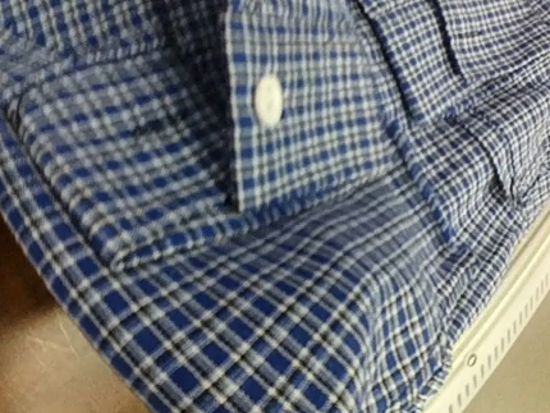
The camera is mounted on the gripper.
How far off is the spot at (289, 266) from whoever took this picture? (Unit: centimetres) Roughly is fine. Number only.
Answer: 10
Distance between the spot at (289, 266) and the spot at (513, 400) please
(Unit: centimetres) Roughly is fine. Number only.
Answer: 40
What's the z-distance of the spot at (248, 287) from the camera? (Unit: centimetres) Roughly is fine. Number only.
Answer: 9
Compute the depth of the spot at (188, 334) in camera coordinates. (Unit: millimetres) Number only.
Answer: 79
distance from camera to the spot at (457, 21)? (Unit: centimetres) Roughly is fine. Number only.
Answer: 18
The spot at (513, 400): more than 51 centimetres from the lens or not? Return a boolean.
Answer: False
